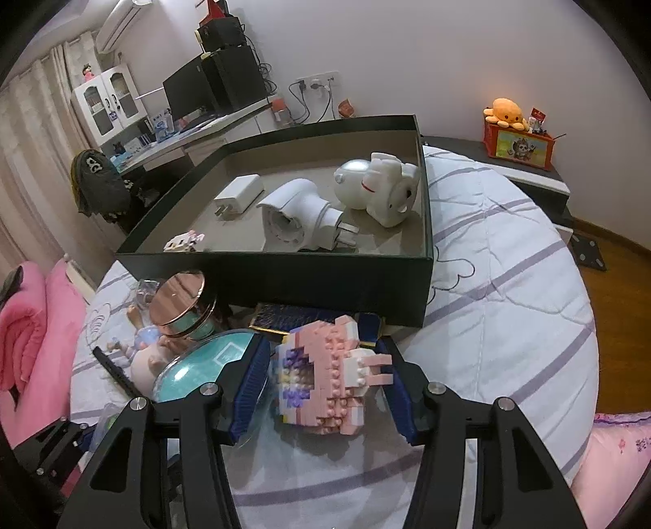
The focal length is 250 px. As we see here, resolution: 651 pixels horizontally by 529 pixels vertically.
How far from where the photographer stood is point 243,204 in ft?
0.851

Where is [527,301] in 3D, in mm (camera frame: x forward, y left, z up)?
(119, -131, -14)

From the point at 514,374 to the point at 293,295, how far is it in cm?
13.3

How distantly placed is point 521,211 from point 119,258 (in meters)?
0.384

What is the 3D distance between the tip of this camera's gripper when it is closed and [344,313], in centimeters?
2.3

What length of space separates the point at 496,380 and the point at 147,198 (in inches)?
79.54

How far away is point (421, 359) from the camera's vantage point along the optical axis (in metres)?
0.121

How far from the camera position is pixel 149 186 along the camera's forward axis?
1.459 metres

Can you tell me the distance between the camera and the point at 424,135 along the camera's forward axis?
1.061m

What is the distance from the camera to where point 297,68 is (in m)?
0.999

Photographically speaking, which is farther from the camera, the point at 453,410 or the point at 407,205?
the point at 407,205

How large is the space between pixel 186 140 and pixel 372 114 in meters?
0.958

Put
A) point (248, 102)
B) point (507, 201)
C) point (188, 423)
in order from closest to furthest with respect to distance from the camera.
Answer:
point (188, 423), point (507, 201), point (248, 102)

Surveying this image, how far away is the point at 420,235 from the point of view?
0.576ft

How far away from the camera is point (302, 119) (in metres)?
1.245

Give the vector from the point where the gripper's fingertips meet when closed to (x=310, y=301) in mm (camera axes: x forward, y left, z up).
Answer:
(11, 7, 24)

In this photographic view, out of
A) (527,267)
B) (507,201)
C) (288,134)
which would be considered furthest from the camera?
(288,134)

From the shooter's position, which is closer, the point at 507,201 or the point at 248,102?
the point at 507,201

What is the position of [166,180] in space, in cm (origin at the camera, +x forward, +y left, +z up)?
(154.1, 117.9, 75.5)

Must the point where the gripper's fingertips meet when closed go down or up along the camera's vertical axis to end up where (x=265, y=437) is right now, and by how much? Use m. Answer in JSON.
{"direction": "down", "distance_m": 0.047}

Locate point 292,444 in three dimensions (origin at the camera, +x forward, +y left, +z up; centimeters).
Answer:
(10.6, 1.4, -8.3)

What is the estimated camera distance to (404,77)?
0.864 m

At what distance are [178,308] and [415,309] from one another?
5.02 inches

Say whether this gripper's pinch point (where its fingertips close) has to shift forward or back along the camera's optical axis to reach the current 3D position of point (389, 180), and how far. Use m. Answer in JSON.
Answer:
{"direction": "forward", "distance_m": 0.029}

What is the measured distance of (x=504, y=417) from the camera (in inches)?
2.16

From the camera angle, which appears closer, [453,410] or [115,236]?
[453,410]

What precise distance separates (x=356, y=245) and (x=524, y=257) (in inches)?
5.16
